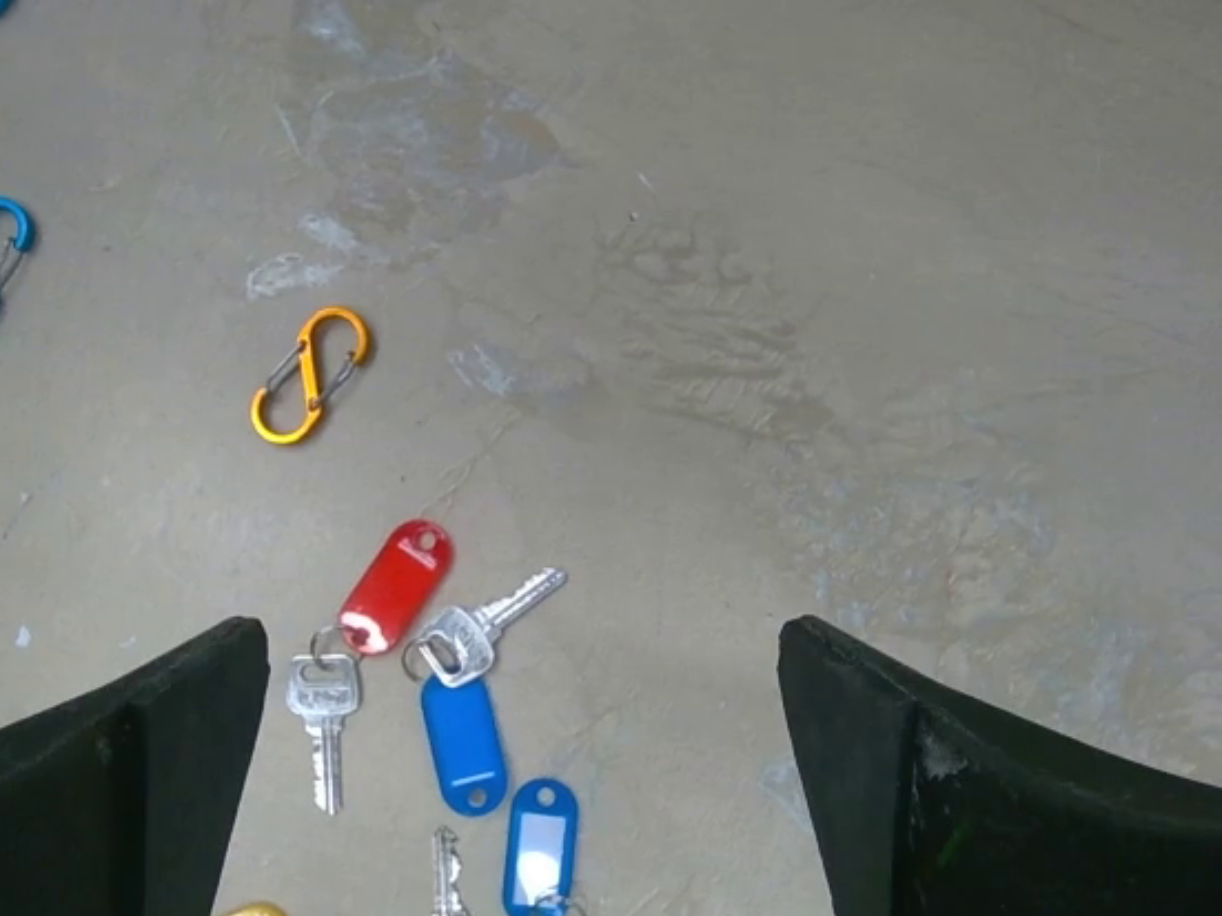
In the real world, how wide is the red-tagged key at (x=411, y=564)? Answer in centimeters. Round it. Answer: 2 cm
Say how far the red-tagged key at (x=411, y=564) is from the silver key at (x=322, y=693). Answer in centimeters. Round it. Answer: 5 cm
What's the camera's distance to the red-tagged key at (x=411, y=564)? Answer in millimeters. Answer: 288 mm
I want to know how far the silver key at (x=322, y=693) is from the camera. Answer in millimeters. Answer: 290 mm
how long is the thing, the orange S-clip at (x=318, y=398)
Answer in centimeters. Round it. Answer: 5 cm
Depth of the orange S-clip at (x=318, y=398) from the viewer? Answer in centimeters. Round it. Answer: 29 cm
